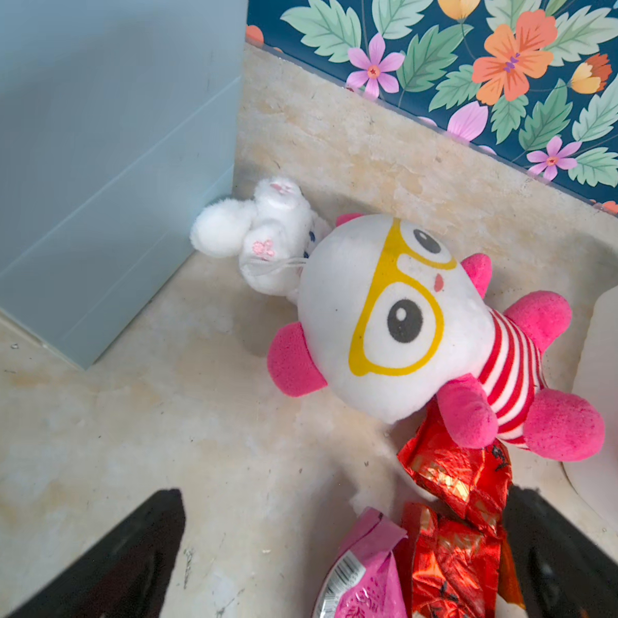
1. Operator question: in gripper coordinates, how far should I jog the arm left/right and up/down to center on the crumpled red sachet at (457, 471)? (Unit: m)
Right 0.066 metres; down 0.094 metres
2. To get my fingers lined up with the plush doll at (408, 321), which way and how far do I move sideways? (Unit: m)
Right 0.029 metres
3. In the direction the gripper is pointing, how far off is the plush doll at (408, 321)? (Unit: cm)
9.6 centimetres
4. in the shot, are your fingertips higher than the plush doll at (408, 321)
No
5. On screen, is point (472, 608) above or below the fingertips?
Below
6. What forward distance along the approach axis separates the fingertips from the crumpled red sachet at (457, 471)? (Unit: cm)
8.8 centimetres
